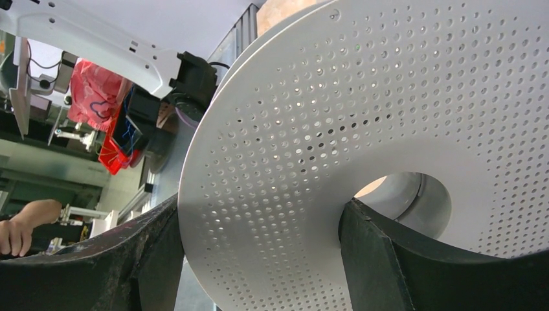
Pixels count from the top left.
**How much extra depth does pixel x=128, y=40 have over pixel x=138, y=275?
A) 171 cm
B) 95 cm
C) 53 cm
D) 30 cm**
D

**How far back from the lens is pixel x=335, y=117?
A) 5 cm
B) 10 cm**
B

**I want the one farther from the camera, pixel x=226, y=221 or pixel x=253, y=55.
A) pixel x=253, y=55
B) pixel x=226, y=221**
B

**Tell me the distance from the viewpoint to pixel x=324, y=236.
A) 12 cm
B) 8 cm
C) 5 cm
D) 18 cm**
A

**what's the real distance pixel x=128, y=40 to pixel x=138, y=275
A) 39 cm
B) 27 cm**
A

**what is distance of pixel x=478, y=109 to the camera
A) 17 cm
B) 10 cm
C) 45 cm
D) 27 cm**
B

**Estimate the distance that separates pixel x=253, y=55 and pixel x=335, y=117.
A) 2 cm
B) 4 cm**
B

